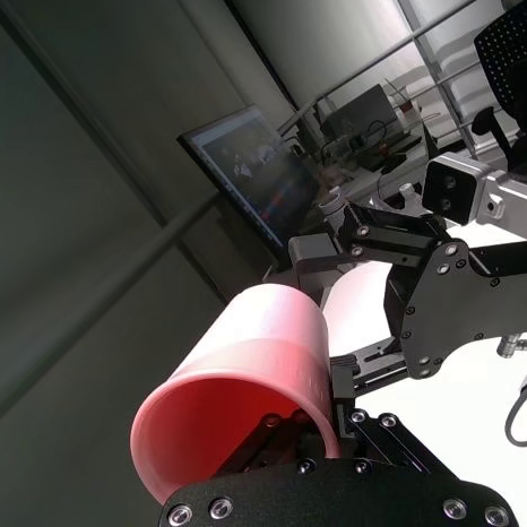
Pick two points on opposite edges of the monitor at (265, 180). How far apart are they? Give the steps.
Real span: about 35.8 cm
Edges: (214, 121), (301, 221)
Span in the image = sqrt((301 - 214)^2 + (221 - 121)^2) = 133 px
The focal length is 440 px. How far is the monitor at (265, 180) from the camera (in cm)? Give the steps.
Distance from the camera = focal length * real span / span in the image = 440 * 35.8 / 133 = 118.4 cm
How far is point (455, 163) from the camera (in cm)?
31.0
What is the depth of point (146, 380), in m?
1.05
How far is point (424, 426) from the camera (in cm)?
42.9
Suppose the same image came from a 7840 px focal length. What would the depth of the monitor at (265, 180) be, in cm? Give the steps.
Distance from the camera = focal length * real span / span in the image = 7840 * 35.8 / 133 = 2110.3 cm
